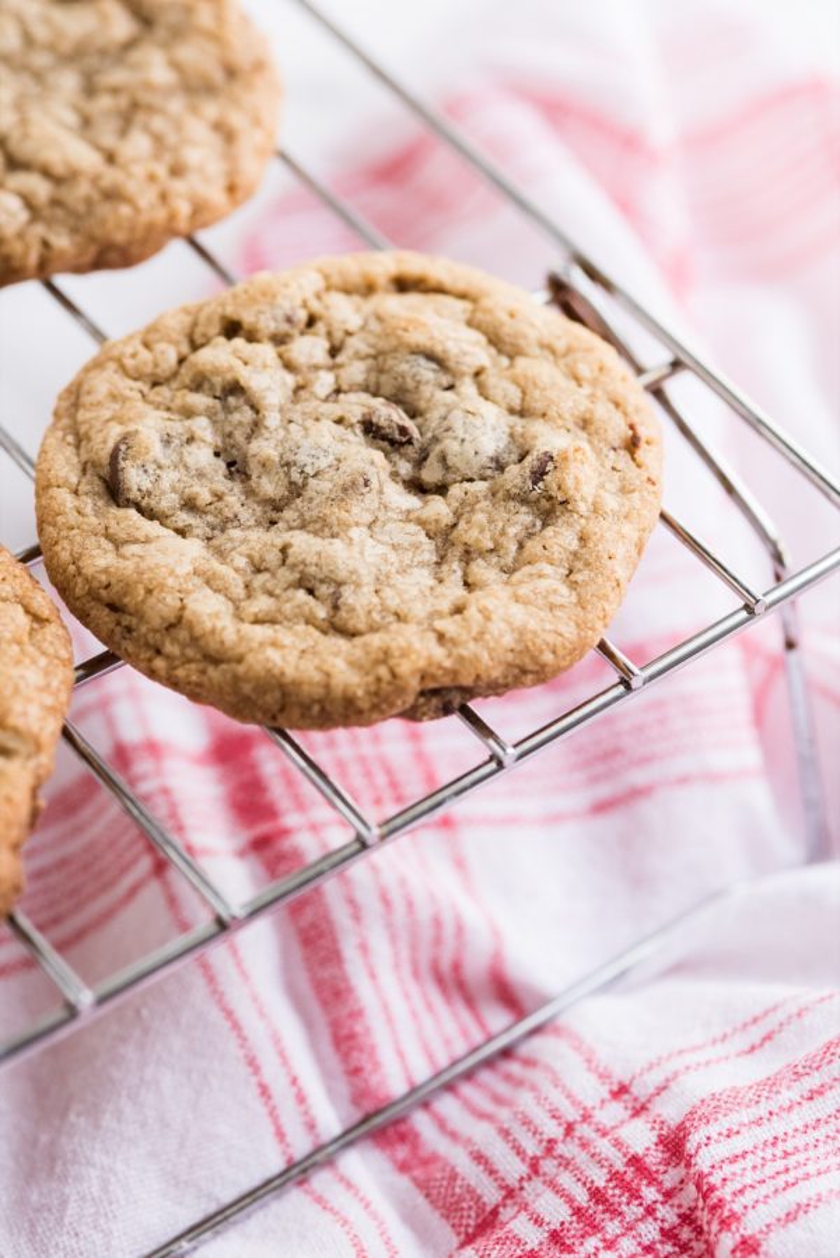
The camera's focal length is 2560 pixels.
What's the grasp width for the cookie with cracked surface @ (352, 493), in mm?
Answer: 84
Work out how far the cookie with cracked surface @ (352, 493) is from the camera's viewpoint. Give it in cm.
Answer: 34.6
